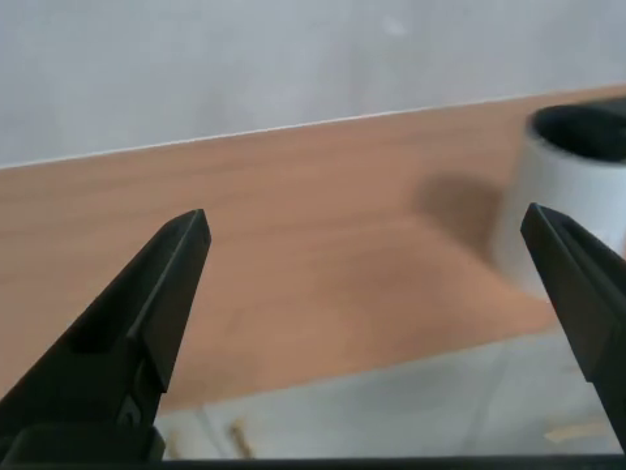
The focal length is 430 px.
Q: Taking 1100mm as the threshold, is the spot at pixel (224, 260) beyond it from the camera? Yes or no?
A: No.
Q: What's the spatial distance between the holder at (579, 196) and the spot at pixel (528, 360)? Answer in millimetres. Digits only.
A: 289
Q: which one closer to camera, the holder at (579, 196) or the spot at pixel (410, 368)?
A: holder at (579, 196)
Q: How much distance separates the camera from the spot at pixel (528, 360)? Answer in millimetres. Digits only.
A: 611
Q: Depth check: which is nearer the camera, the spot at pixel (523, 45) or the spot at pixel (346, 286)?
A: spot at pixel (346, 286)
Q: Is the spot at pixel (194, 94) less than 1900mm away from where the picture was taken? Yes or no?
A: Yes.
